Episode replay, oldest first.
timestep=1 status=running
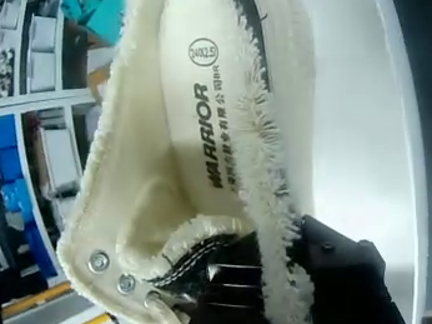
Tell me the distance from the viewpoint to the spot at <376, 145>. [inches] about 4.7 inches
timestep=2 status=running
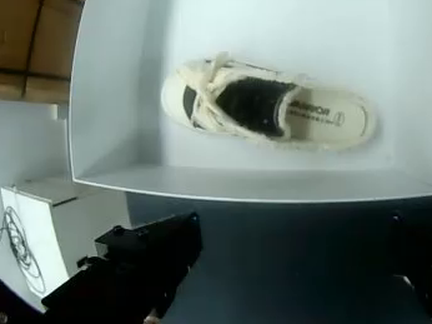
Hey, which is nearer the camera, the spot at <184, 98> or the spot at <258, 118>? the spot at <258, 118>
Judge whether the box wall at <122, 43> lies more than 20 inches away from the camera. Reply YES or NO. NO
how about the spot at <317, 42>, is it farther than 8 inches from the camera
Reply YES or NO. YES
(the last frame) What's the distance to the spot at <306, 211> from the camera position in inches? about 13.3 inches
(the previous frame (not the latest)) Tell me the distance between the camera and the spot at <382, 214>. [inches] about 5.0 inches
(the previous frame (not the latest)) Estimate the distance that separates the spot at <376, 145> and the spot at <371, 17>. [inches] about 2.7 inches
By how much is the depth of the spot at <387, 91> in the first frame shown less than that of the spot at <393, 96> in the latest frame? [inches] 6.7 inches
